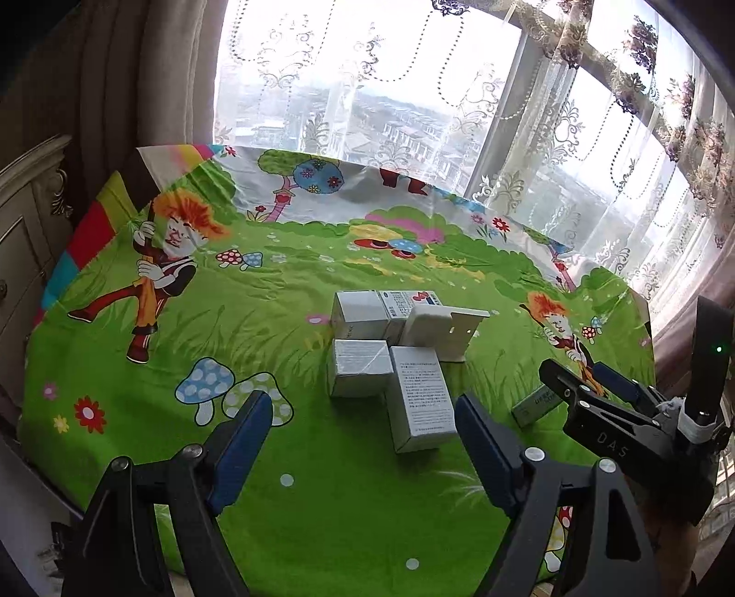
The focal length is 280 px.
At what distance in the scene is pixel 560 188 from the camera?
1.657ft

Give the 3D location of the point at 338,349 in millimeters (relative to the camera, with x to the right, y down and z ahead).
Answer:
(-19, 25, 218)

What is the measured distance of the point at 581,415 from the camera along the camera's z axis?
0.109 metres

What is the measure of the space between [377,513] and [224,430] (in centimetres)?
14.7

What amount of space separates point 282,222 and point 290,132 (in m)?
0.238

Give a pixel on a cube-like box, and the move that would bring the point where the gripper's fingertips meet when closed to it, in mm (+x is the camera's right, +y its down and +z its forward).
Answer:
(359, 372), offset (-2, 6, 77)

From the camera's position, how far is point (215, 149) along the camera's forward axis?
403 millimetres

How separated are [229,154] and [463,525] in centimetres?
64.3

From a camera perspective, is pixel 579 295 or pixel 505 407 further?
pixel 579 295

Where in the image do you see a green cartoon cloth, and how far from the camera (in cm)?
(321,505), 16.6 cm

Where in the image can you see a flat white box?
[448, 331]

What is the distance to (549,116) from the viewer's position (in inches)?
15.08

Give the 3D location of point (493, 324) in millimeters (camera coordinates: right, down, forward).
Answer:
(174, 10, 350)

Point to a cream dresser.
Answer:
[23,239]

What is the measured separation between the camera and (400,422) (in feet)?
0.667

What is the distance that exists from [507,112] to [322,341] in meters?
0.614

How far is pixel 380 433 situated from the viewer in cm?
21.7

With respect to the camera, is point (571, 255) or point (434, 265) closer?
point (434, 265)

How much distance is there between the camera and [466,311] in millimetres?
251

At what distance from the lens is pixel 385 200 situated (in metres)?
0.515

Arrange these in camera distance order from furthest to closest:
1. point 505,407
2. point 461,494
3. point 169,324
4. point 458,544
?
point 505,407, point 169,324, point 461,494, point 458,544
